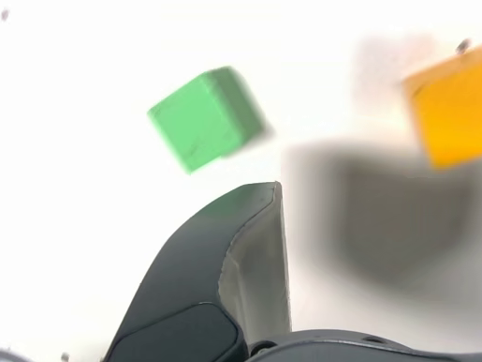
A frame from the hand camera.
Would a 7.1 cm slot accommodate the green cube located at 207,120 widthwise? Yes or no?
Yes

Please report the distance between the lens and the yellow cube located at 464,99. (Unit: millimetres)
~157 mm

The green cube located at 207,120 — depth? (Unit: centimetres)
~18.5 cm

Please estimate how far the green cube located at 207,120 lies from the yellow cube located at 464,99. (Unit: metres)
~0.120 m

